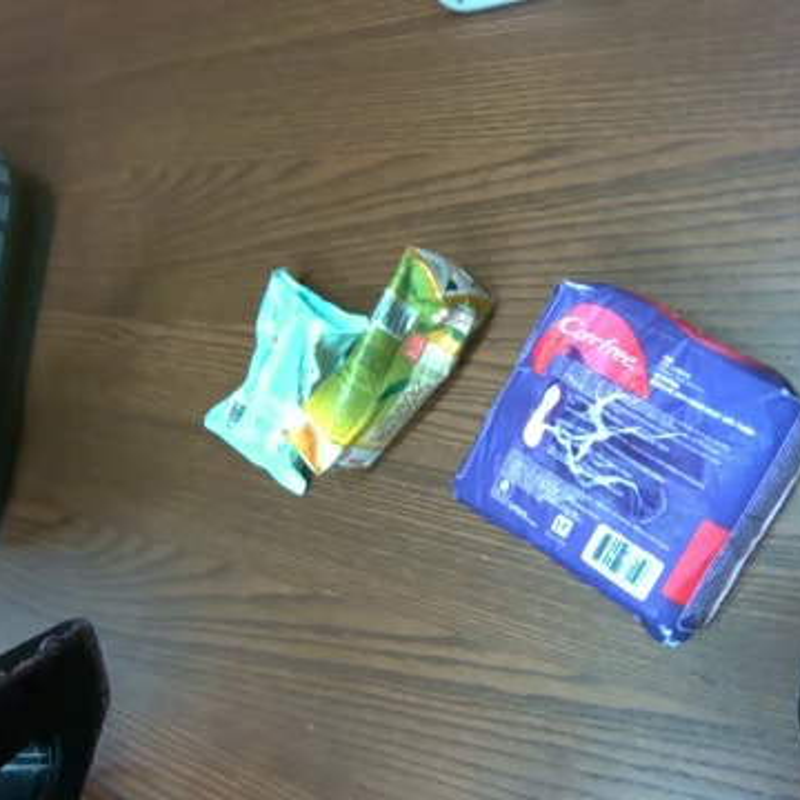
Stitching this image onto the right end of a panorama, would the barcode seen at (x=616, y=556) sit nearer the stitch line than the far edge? no
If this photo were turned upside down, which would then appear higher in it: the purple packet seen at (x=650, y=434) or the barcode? the barcode
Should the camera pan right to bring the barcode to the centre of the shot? yes
